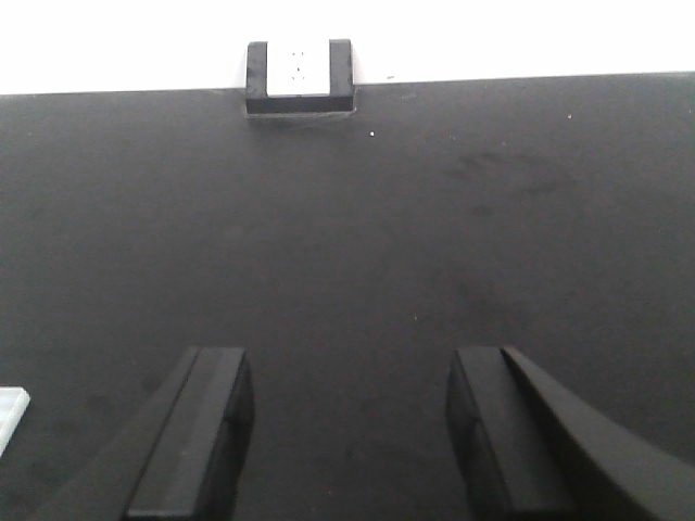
point (53, 243) observed depth - 21.1 inches
distance from camera to point (58, 365) - 16.6 inches
camera depth of point (87, 252) - 20.6 inches
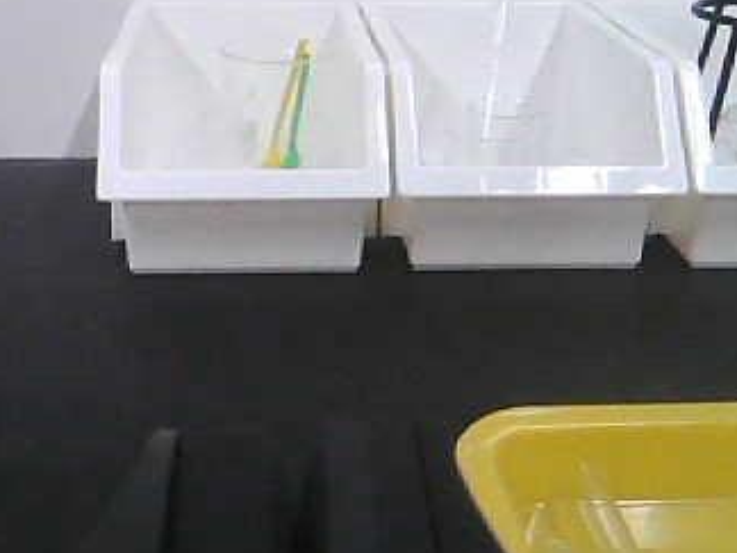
point (201, 233) observed depth - 23.8 inches
distance from camera to point (490, 187) - 23.3 inches
camera depth of point (483, 547) - 3.7 inches
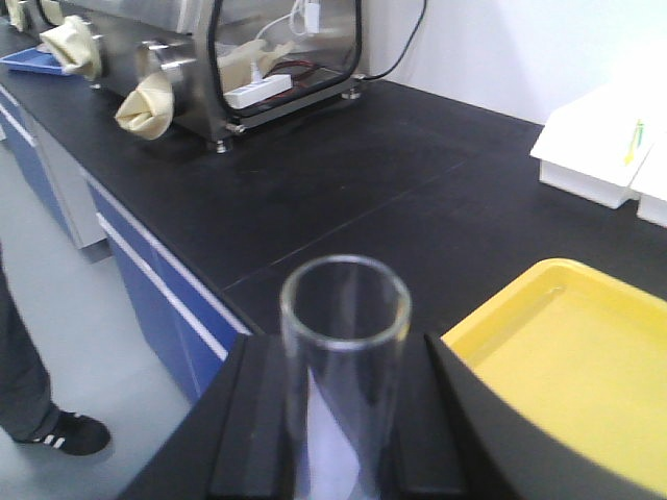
point (591, 246) observed depth - 28.4 inches
distance from camera to point (129, 171) - 39.5 inches
camera depth of point (66, 463) - 52.1 inches
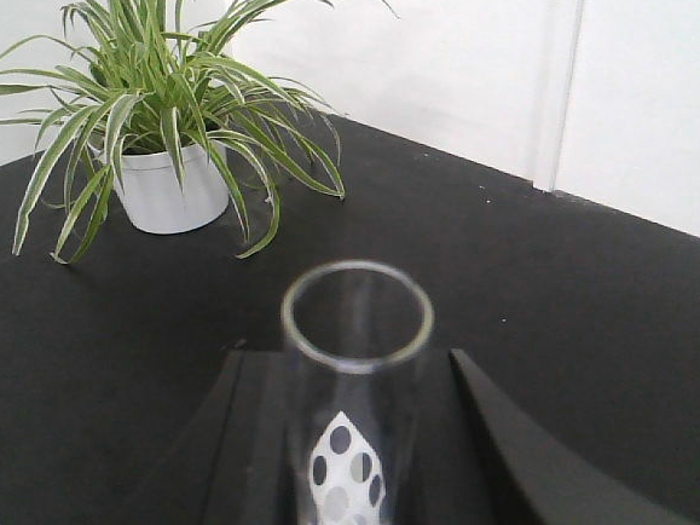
point (220, 448) observed depth - 3.5 inches
distance from camera to point (300, 410) - 3.6 inches
camera depth of point (333, 446) - 3.6 inches
